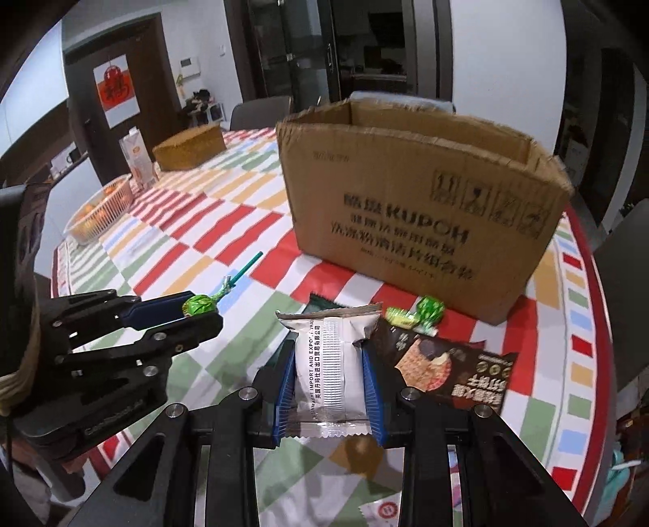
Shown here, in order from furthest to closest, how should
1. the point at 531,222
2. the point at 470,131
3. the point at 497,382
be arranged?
1. the point at 470,131
2. the point at 497,382
3. the point at 531,222

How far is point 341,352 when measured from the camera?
0.102 m

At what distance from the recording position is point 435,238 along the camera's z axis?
0.176 m

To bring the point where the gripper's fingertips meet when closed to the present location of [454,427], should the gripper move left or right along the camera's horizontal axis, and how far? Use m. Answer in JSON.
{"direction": "right", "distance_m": 0.039}

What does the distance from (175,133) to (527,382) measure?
2615 millimetres

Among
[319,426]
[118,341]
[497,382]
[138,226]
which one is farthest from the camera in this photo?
[138,226]

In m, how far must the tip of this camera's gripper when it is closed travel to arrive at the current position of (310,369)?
0.030

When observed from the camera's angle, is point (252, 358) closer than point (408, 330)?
No

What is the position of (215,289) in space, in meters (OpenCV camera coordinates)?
(-0.132, 0.012, 0.274)

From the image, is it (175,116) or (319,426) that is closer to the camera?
(319,426)

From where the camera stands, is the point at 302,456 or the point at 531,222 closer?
the point at 531,222

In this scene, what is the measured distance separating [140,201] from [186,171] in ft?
0.539

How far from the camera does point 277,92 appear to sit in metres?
1.530

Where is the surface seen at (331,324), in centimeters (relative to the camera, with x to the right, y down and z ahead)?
(0.2, 2.0, 10.8)

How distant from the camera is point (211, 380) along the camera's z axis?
0.201 metres

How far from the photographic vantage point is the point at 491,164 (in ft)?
0.371

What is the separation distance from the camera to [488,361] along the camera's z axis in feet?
0.505

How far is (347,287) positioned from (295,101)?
186.6 centimetres

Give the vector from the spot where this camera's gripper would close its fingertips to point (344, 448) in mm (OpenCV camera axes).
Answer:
(11, 90, 26)

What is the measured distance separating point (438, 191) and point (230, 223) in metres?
0.314

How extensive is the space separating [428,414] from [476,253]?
5.49 inches

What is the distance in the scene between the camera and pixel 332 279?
0.265m

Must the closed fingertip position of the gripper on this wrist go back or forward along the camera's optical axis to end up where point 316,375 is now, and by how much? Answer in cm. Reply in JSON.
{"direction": "back", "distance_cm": 3.0}

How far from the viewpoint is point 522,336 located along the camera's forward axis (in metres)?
0.189

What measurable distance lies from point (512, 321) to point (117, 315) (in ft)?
1.104

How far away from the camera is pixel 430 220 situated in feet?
0.550

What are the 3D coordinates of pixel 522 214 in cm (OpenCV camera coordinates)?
(12.3, -4.1, 12.0)
